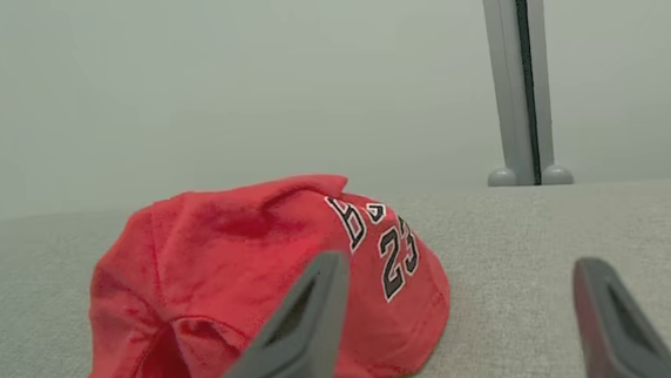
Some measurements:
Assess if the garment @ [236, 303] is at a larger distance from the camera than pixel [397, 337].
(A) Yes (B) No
(B) No
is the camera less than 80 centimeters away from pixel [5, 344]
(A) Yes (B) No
(A) Yes
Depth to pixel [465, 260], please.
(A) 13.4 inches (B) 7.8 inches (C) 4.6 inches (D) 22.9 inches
(A) 13.4 inches
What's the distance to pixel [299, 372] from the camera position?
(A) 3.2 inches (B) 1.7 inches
(A) 3.2 inches
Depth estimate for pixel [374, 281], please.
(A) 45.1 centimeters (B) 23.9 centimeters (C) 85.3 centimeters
(B) 23.9 centimeters
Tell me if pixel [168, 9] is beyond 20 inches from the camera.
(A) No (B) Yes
(B) Yes
